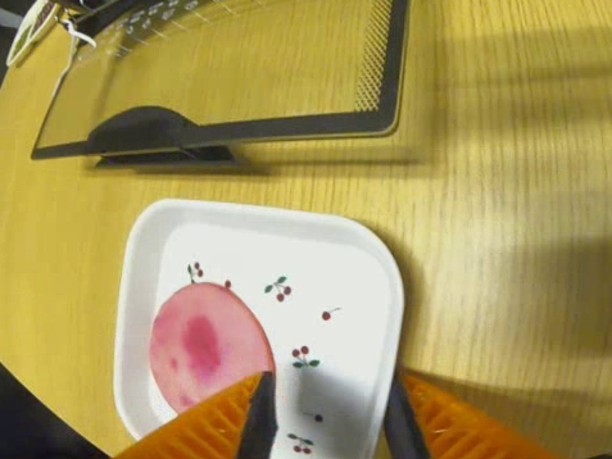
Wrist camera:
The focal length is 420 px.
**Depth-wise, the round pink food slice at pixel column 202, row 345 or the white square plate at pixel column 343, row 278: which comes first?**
the white square plate

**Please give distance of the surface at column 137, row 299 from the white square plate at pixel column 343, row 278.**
11.6 centimeters

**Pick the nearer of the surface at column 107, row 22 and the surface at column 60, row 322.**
the surface at column 107, row 22

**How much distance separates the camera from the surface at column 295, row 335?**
17.2 centimeters

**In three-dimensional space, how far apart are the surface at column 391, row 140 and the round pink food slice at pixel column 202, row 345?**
13.8 centimeters

